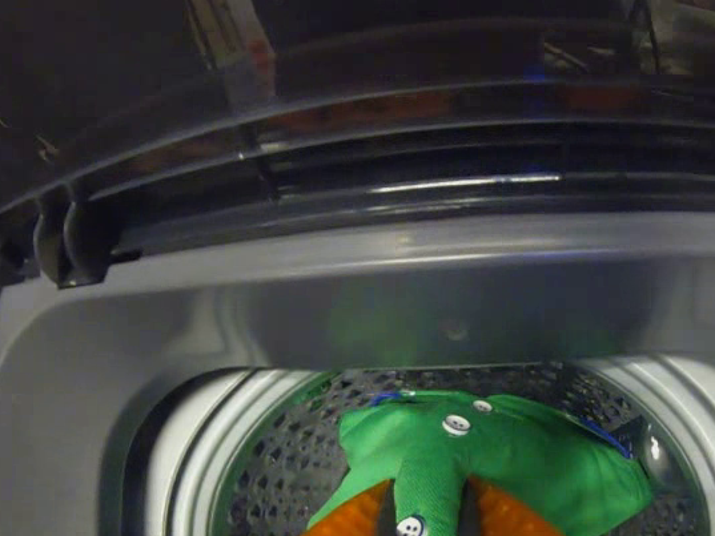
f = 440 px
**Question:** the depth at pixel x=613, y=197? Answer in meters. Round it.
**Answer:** 0.10 meters

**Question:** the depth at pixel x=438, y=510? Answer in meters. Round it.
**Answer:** 0.10 meters

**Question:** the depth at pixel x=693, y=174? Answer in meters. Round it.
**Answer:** 0.10 meters

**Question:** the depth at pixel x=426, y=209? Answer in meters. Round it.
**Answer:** 0.11 meters

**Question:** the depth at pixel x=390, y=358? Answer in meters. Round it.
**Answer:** 0.14 meters

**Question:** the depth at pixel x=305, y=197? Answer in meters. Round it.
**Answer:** 0.13 meters

